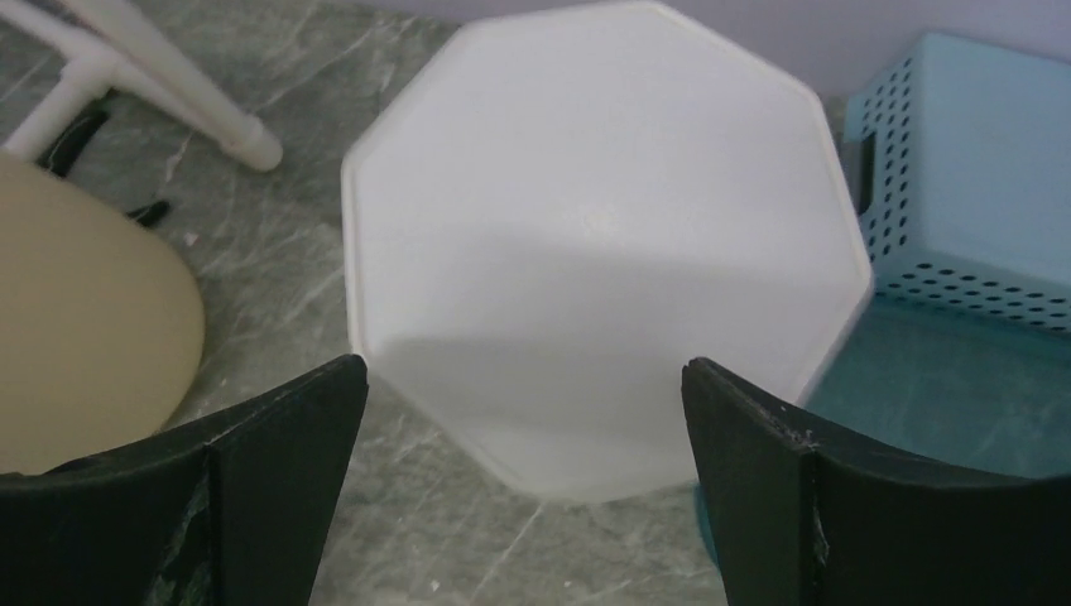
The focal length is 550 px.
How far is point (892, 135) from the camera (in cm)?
41.6
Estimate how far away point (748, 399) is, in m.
0.107
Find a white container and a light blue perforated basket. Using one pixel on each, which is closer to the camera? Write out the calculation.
White container: at (600, 227), depth ≈ 17.2 cm
Light blue perforated basket: at (965, 110), depth ≈ 38.8 cm
Compare the depths: 17.2 < 38.8
Closer: white container
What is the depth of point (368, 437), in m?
0.435
